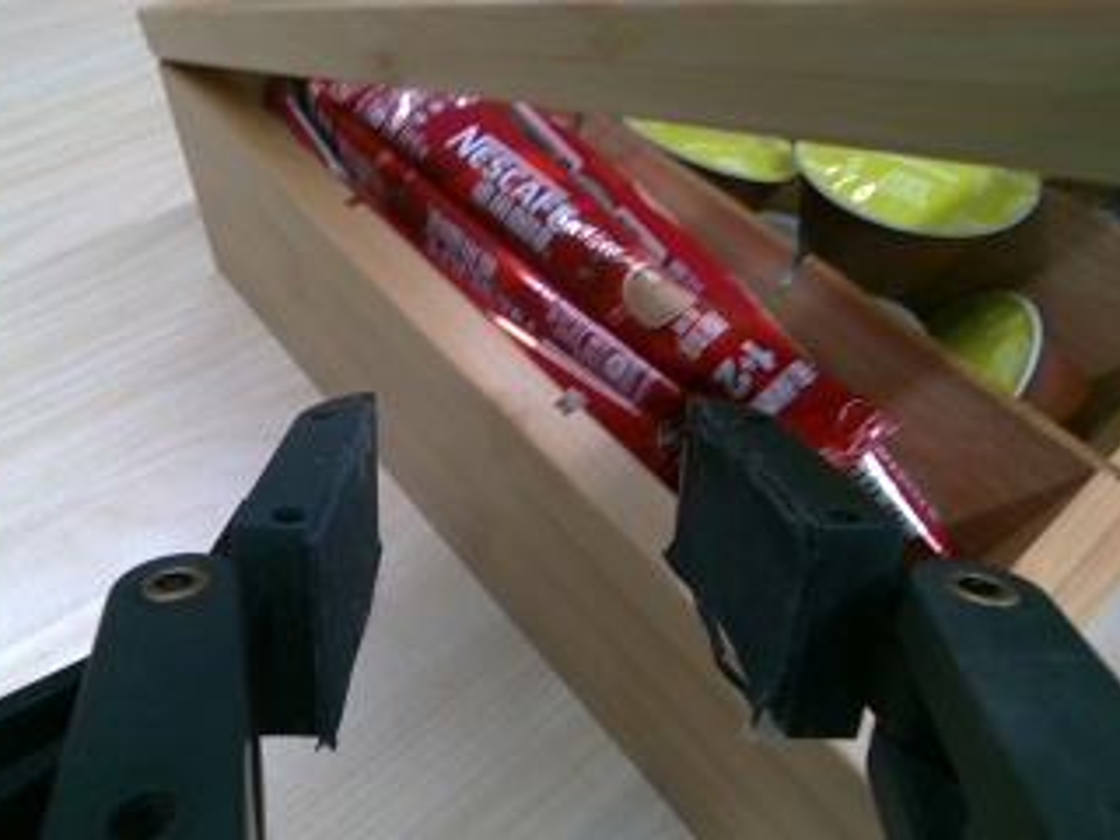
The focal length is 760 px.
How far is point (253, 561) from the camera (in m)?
0.074
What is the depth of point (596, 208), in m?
0.162
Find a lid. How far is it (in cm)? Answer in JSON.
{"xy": [929, 197], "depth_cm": 16.8}
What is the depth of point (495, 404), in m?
0.138
